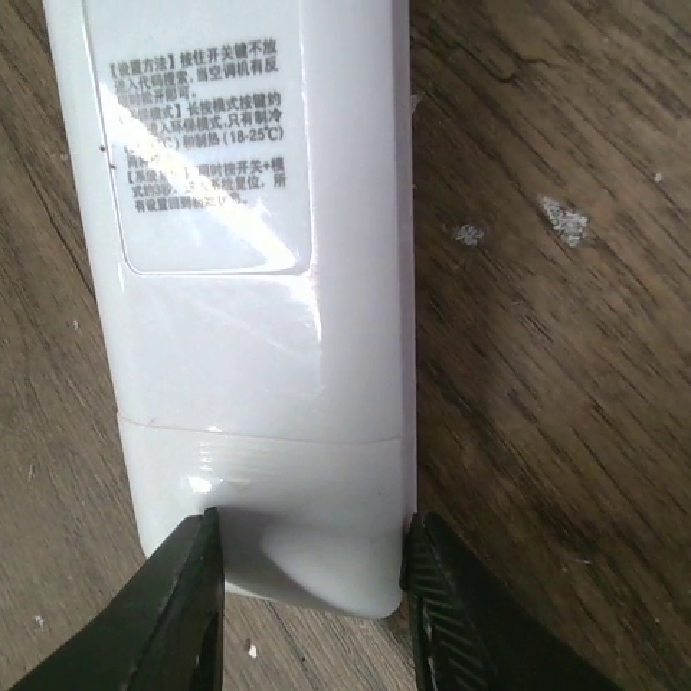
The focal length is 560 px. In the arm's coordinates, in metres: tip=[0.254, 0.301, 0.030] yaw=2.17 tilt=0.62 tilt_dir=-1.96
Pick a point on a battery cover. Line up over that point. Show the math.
Battery cover: at (288, 482)
Going straight down, the gripper lands at: (337, 548)
Gap right in the image ~ -0.004 m
Gap up in the image ~ 0.011 m
Image right, in the arm's axes = (cos(yaw), sin(yaw)) = (cos(2.17), sin(2.17)) = (-0.564, 0.826)
Image up, in the arm's axes = (-sin(yaw), cos(yaw)) = (-0.826, -0.564)
Move = gap right * image right + gap up * image up = -0.004 * (-0.564, 0.826) + 0.011 * (-0.826, -0.564) = (-0.007, -0.010) m
New position = tip + move = (0.254, 0.301) + (-0.007, -0.010) = (0.247, 0.291) m
Distance to move = sqrt((-0.007)**2 + (-0.010)**2) = 0.012 m
Already lined up (within 0.02 m)? 0.012 < 0.02, so yes
